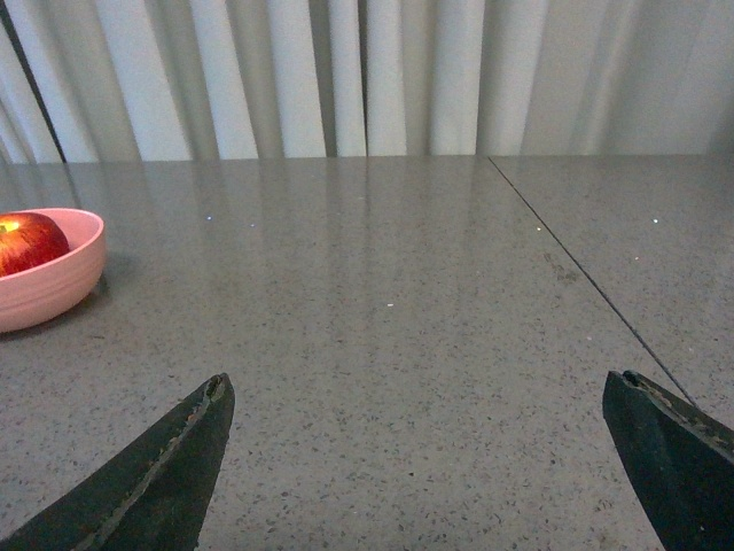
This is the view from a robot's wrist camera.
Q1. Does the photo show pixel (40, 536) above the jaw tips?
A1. no

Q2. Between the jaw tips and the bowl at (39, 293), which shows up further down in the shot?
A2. the jaw tips

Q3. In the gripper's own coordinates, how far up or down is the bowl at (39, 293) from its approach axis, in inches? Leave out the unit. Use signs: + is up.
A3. -3.3

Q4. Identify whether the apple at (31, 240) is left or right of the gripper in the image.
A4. left

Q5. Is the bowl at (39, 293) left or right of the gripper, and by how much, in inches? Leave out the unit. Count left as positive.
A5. +8.7

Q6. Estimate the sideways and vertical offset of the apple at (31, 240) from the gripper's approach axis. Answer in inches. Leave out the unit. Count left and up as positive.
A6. +9.8, -2.6

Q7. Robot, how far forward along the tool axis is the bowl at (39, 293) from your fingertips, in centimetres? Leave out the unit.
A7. 17.4

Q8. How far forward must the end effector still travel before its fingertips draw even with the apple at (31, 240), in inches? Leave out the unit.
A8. 8.6

